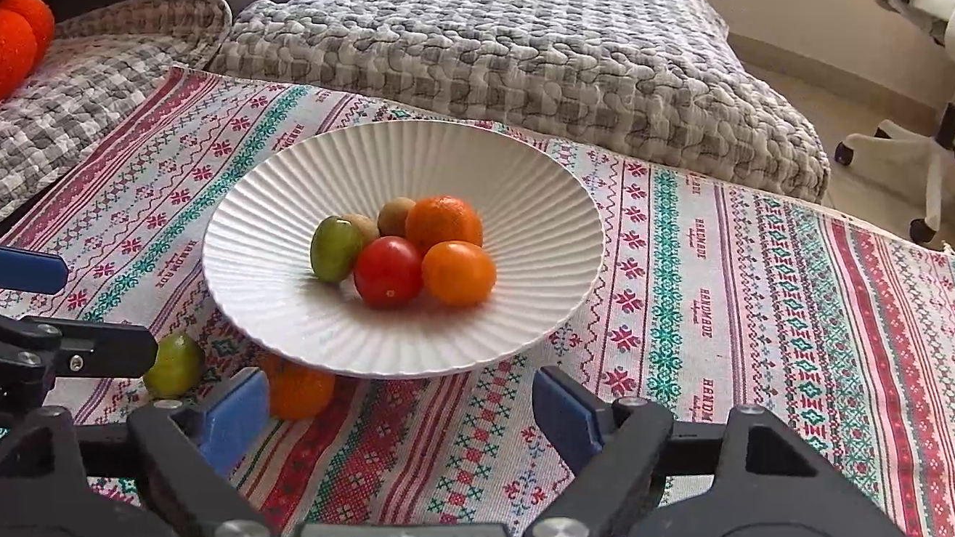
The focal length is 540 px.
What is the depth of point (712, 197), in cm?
35.4
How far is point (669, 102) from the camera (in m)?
0.39
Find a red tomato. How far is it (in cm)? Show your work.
Location: (386, 272)
Edges: (386, 236), (388, 306)
Size in pixels = √((388 - 386)² + (306 - 236)²) = 70 px
Real size ≈ 3.5 cm
Distance = focal length × real size / size in pixels = 540 × 3.5 / 70 = 27.0 cm
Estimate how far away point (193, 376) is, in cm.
24.2
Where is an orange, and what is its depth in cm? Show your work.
Location: (459, 272)
Edges: (422, 274), (495, 274)
Size in pixels = 495 - 422 = 73 px
Real size ≈ 3.5 cm
Distance = focal length × real size / size in pixels = 540 × 3.5 / 73 = 25.9 cm
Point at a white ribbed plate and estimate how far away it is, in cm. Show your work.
Location: (543, 227)
Edges: (203, 249), (603, 249)
Size in pixels = 603 - 203 = 400 px
Real size ≈ 20.5 cm
Distance = focal length × real size / size in pixels = 540 × 20.5 / 400 = 27.7 cm
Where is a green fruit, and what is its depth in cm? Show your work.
Location: (338, 240)
Edges: (319, 278), (348, 221)
Size in pixels = √((348 - 319)² + (278 - 221)²) = 64 px
Real size ≈ 3.4 cm
Distance = focal length × real size / size in pixels = 540 × 3.4 / 64 = 28.7 cm
